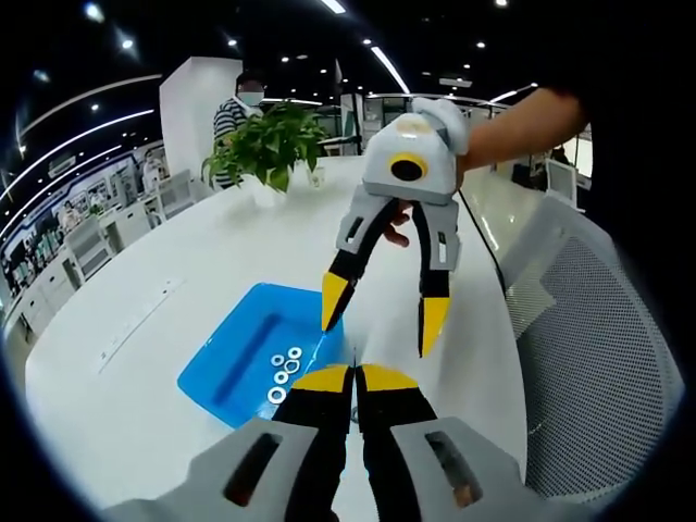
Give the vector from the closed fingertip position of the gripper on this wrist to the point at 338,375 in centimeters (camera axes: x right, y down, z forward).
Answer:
(-1.0, -0.5, -1.7)

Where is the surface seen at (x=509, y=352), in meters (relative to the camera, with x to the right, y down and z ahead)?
(0.186, 0.108, 0.210)

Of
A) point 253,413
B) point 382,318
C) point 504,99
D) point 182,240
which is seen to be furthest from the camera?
point 504,99

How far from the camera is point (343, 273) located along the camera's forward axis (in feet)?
0.623

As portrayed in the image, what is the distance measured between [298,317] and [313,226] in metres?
0.308

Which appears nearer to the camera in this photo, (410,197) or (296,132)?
(410,197)

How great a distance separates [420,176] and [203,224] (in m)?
0.749

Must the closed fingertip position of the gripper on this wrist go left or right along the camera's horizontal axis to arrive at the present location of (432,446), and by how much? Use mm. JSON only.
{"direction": "right", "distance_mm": 20}

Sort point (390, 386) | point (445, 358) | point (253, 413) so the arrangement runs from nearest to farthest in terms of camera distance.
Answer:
point (390, 386), point (253, 413), point (445, 358)

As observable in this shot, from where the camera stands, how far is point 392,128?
5.59 inches

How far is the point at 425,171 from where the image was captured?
5.83 inches

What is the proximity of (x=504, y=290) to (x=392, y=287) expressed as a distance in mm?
197

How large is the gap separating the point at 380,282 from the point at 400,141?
238 mm

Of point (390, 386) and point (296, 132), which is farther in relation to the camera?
point (296, 132)

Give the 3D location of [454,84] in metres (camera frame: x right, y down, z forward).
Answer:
(2.429, -4.253, 3.874)

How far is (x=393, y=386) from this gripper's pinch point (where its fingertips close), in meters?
0.037

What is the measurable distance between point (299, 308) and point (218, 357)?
0.116 metres

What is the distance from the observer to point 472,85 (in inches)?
146.66

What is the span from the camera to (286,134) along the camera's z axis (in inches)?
21.44

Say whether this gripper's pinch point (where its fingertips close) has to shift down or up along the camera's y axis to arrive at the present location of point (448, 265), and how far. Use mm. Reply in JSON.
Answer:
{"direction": "up", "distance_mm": 55}

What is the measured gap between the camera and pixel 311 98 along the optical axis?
445.9cm

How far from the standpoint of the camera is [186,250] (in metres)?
0.494

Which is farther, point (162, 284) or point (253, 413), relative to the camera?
point (162, 284)

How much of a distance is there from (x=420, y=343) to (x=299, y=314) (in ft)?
0.527

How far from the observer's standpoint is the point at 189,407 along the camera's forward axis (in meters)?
0.169

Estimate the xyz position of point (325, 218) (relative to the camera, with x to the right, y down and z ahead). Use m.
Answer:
(-0.070, -0.113, 0.584)

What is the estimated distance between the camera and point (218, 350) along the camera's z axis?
20.3cm
